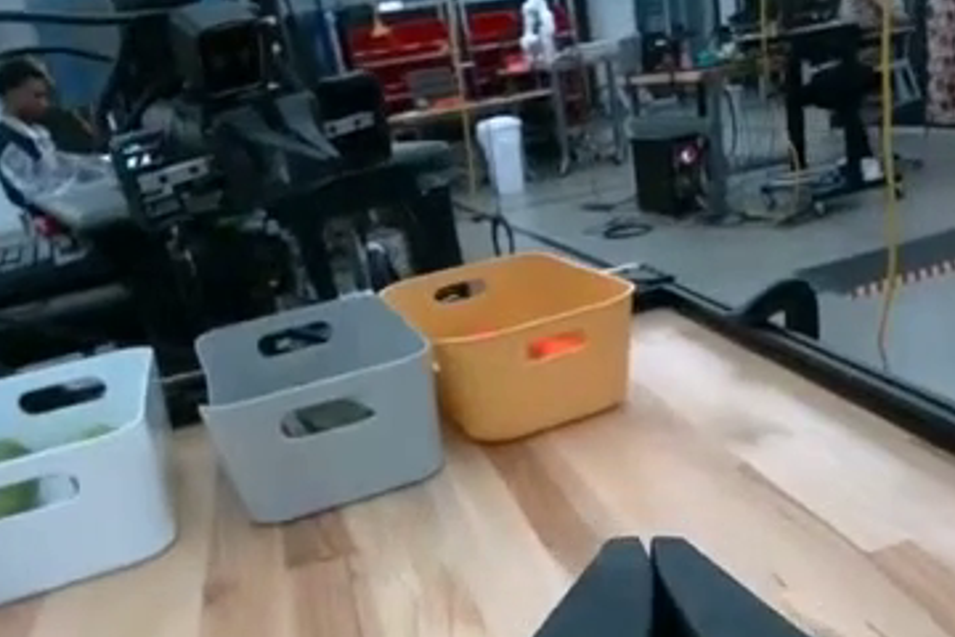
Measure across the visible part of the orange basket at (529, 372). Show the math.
Real size ≈ 12.8 cm
Edge pixels: (437, 364), (628, 318)
Size in the image = √((628 − 437)² + (364 − 318)²) = 196 px
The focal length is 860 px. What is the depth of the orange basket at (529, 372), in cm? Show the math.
Depth = focal length × real size ÷ size in the image = 860 × 12.8 ÷ 196 = 56.2 cm
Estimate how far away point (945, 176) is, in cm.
542.8
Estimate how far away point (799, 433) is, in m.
0.52
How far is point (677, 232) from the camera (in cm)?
509.4
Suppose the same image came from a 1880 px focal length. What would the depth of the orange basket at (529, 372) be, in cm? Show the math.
Depth = focal length × real size ÷ size in the image = 1880 × 12.8 ÷ 196 = 122.8 cm
